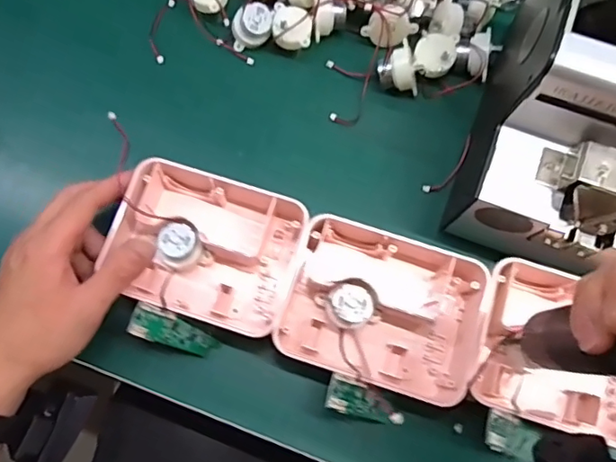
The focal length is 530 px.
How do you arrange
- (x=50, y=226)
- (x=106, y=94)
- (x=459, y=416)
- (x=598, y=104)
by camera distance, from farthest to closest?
(x=106, y=94) → (x=459, y=416) → (x=50, y=226) → (x=598, y=104)

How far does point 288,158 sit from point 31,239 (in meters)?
0.20

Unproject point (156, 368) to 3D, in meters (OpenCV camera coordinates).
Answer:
(-0.106, 0.096, 0.366)

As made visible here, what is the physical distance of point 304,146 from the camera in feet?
1.44

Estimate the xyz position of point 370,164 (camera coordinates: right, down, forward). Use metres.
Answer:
(0.049, -0.053, 0.433)

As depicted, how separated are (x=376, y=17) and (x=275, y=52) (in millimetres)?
85

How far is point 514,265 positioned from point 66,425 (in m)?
0.32

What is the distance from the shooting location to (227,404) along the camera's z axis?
15.01 inches

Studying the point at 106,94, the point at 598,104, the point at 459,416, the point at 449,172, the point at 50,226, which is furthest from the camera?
the point at 106,94

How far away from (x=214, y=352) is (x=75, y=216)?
135 mm

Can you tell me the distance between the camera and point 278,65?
0.44m

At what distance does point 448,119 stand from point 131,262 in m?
0.26

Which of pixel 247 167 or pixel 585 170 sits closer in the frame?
pixel 585 170

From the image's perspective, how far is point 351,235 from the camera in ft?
1.22

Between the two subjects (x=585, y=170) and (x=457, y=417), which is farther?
(x=457, y=417)

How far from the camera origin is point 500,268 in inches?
14.42

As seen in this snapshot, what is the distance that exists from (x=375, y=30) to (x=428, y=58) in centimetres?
5.0

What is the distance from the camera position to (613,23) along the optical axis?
359mm

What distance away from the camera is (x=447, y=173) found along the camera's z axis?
418 millimetres

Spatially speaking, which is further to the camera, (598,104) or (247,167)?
(247,167)

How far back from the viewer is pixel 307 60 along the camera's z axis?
17.54 inches

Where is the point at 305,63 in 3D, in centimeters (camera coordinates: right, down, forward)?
(-0.3, -14.0, 44.5)

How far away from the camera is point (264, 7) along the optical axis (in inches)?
16.81
